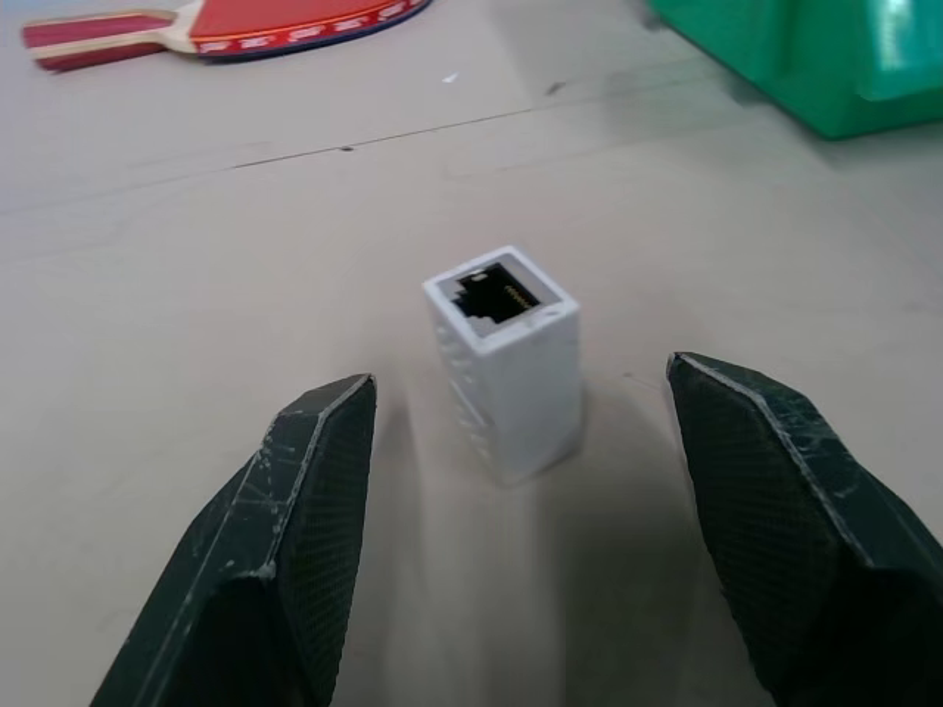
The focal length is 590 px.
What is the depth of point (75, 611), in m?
0.097
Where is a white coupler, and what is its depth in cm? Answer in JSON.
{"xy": [509, 361], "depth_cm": 8.7}
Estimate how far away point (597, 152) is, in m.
0.183
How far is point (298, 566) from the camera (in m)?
0.061
